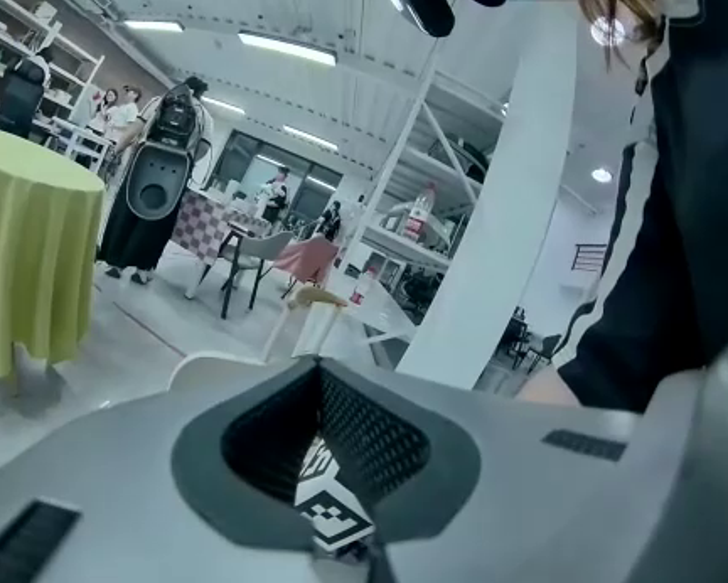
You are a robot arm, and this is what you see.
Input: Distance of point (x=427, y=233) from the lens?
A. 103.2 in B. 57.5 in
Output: B
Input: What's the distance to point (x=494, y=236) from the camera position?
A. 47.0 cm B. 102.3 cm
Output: B
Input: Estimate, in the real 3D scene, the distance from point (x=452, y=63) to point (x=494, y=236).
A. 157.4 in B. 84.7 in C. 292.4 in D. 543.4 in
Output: B
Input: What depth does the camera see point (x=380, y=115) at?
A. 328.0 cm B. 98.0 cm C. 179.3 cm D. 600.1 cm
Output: A
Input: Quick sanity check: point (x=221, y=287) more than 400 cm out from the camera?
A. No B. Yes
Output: A
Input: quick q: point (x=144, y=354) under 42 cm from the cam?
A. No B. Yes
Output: A
